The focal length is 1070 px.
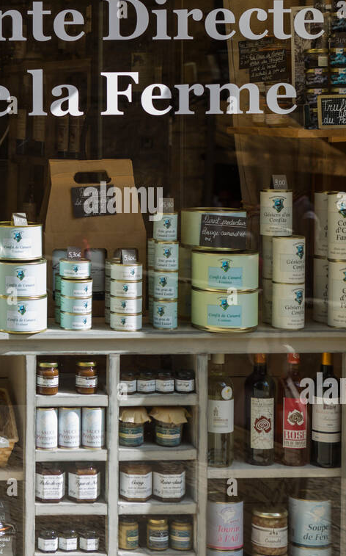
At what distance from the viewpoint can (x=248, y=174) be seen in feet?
11.7

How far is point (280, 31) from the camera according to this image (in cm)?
352

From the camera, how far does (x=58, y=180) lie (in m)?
3.44

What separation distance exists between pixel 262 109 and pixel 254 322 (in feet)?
2.31

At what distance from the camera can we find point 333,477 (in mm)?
3587

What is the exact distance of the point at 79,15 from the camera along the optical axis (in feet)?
11.2

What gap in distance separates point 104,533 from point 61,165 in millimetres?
1195

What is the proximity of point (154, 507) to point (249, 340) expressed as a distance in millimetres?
622

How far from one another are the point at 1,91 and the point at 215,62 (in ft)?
2.31

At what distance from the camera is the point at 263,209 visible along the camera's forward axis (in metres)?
3.54

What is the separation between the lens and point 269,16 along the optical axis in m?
3.51

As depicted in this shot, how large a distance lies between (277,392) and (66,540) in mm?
839

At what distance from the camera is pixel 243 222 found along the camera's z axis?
3.51 m

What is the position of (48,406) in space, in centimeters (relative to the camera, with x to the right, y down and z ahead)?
(-40, 41, 340)

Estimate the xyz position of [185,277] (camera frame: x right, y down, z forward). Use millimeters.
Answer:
(42, -3, 3487)

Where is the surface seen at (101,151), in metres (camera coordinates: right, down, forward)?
(-0.23, -0.41, 3.45)

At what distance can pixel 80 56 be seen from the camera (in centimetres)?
343

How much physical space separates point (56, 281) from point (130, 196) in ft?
1.21
